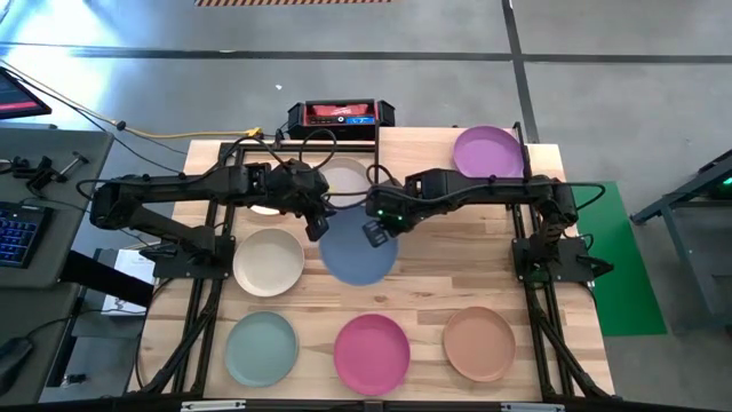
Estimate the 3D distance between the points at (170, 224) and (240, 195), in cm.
25.9
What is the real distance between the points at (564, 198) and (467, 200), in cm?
19.5
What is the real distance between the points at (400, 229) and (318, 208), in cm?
18.6
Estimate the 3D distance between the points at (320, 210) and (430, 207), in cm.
27.3
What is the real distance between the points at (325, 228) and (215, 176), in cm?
23.6
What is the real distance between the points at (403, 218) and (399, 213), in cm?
5.6
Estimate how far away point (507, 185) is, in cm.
64.5
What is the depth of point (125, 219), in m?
0.679
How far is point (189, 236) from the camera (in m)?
0.872
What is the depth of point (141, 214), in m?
0.747
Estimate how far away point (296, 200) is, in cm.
77.0
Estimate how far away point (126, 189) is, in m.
0.647
